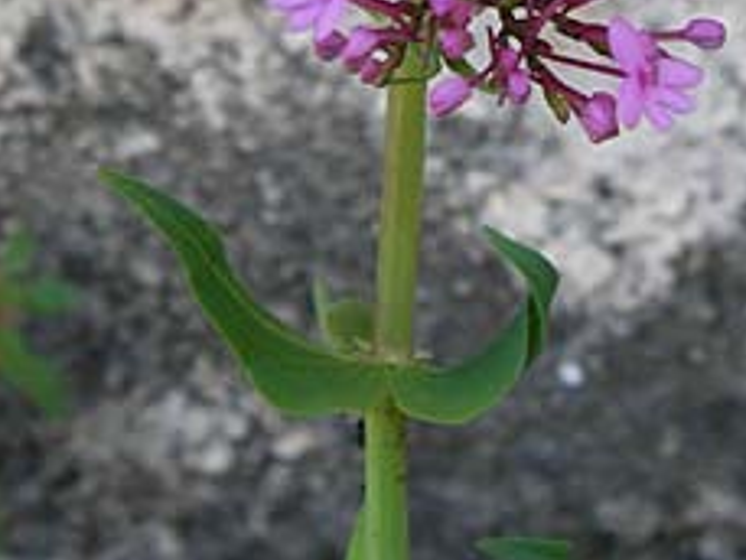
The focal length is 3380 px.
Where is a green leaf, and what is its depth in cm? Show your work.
Pixel: (252, 323)
Endpoints: (112, 174), (350, 411)
Apparent size = √((350 − 112)² + (411 − 174)²) = 336 px
Physical size ≈ 3.2 cm
Depth = focal length × physical size / apparent size = 3380 × 3.2 / 336 = 32.2 cm
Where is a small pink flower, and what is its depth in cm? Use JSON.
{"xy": [649, 76], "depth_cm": 29.6}
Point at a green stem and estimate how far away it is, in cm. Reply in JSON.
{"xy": [399, 314], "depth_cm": 33.3}
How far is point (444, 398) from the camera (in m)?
0.32
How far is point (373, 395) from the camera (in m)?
0.33
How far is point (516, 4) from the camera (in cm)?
30.6
